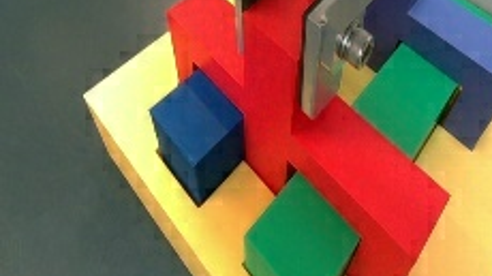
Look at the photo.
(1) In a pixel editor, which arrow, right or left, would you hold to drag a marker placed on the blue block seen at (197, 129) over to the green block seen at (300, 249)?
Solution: Right
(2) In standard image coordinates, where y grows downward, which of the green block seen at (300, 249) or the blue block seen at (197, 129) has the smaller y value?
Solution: The blue block
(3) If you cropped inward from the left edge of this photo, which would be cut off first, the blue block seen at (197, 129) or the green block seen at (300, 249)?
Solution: The blue block
